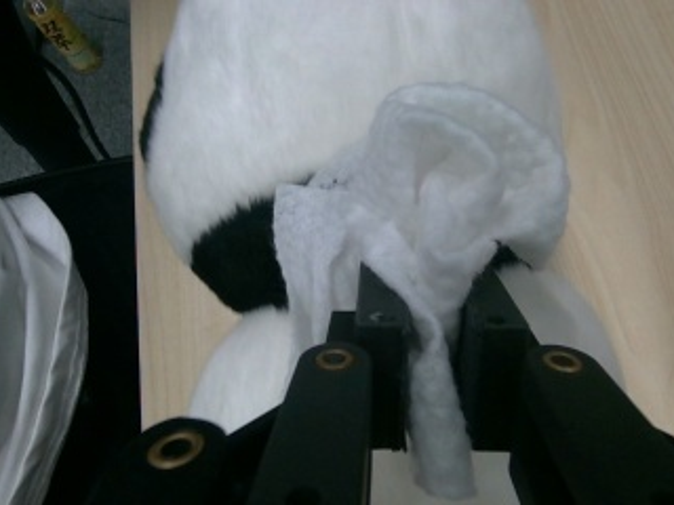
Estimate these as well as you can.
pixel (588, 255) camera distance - 22.0 cm
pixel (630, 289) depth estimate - 21.2 cm
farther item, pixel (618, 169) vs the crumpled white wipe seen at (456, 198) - pixel (618, 169)
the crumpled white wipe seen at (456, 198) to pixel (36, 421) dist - 29.4 cm
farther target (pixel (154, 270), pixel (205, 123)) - pixel (154, 270)
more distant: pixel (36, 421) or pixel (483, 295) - pixel (36, 421)
